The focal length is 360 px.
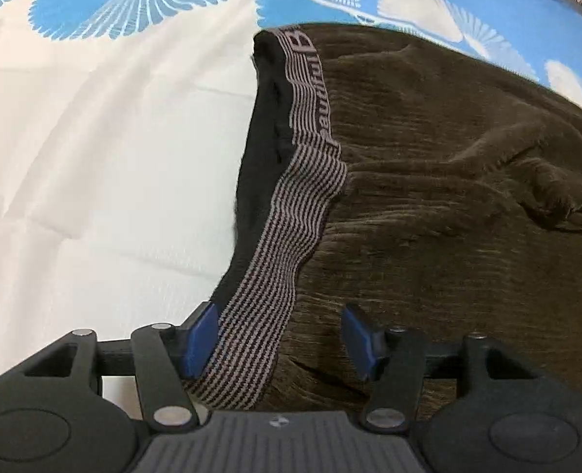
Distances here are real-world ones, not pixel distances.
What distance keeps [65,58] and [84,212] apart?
0.182 meters

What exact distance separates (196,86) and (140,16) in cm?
13.9

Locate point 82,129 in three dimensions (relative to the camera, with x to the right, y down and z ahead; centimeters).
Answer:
(-16.7, -8.4, 24.7)

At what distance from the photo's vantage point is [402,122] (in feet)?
0.920

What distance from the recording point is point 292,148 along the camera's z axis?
228 mm

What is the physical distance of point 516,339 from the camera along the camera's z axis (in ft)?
0.729

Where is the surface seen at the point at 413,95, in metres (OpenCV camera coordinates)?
(0.111, -0.127, 0.298)

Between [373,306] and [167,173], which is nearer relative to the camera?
[373,306]

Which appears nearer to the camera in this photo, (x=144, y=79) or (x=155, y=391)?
(x=155, y=391)

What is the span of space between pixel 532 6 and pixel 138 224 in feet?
3.157

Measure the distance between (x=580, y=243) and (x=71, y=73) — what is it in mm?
488

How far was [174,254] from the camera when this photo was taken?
9.00 inches

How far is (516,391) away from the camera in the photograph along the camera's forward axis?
0.062 m

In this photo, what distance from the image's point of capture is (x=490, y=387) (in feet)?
0.215

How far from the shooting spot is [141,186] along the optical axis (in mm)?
242

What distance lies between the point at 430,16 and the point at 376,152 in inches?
13.46

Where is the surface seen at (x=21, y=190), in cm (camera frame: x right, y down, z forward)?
(-19.9, -3.2, 21.3)

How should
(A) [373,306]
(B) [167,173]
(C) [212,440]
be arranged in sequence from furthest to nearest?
(B) [167,173] → (A) [373,306] → (C) [212,440]

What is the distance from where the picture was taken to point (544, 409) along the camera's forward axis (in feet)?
0.177

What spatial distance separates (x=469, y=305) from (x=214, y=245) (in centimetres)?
17.9

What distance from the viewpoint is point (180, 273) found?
22.4 centimetres

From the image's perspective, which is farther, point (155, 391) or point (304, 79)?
point (304, 79)

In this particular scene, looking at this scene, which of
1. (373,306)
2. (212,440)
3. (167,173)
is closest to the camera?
(212,440)
